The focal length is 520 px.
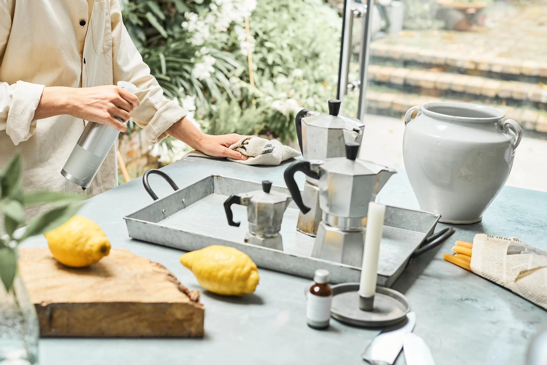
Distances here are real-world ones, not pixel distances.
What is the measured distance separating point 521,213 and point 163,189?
3.21 feet

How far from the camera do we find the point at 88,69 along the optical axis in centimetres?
166

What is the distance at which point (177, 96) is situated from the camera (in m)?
3.46

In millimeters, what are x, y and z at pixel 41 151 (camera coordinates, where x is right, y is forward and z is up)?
(-688, 1542, 91)

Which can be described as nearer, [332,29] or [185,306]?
[185,306]

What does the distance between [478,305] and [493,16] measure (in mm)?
3441

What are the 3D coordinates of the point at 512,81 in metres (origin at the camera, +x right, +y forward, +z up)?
(1.80, 3.91, 0.76)

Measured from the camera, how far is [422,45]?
3.97m

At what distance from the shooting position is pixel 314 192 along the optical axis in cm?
120

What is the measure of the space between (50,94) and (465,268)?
3.60ft

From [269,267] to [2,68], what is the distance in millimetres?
1007

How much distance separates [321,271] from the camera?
80 centimetres

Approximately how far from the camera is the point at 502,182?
49.6 inches

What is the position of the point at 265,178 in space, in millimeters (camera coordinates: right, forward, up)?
(-23, 1573, 12)

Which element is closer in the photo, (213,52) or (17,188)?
(17,188)

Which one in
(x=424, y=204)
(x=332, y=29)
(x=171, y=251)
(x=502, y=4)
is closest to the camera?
(x=171, y=251)

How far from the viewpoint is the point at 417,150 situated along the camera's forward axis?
4.10 feet

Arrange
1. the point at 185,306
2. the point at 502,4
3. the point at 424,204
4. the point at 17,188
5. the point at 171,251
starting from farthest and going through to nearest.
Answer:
1. the point at 502,4
2. the point at 424,204
3. the point at 171,251
4. the point at 185,306
5. the point at 17,188

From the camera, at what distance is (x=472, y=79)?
399 cm

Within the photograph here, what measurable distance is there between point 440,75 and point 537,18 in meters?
0.76

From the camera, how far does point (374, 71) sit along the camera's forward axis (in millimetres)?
4004

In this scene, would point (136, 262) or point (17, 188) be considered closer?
point (17, 188)

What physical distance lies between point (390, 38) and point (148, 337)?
3517 mm
